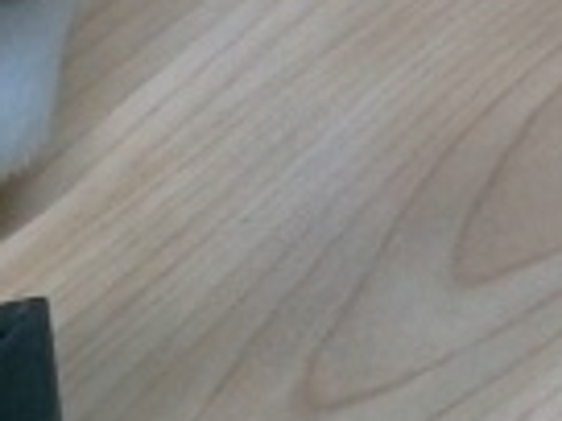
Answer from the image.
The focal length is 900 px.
From where the picture was taken, point x=225, y=146 is about 5.5 inches away.
Ranking point x=84, y=76 and point x=497, y=336 by depth, the farther comes out as point x=84, y=76.
Seen from the camera, point x=382, y=187 lies at a depth of 5.3 inches.
The camera sees point x=402, y=348 at a depth of 4.8 inches.
Point x=6, y=220 and point x=225, y=146 are 1.3 inches apart.
